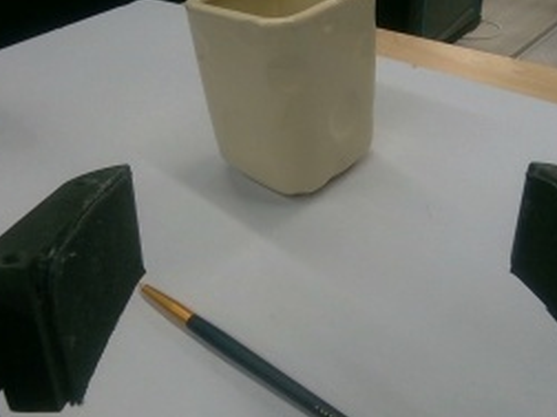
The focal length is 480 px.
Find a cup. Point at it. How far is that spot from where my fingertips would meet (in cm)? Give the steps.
Where the fingertips would meet: at (331, 232), depth ≈ 11.2 cm
Cup: at (281, 23), depth ≈ 21.6 cm
Ahead = object depth - fingertip depth = 21.6 - 11.2 = 10.4 cm
Right of the fingertips ≈ -1.4 cm
Down from the fingertips ≈ -8.9 cm
Total distance = sqrt(ahead^2 + right^2 + down^2) = sqrt(10.4^2 + (-1.4)^2 + (-8.9)^2) = 13.8 cm
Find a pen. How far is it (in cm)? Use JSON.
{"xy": [197, 325], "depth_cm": 21.7}
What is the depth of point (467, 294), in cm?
22.2
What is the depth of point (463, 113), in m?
0.348
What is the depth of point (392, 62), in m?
0.424
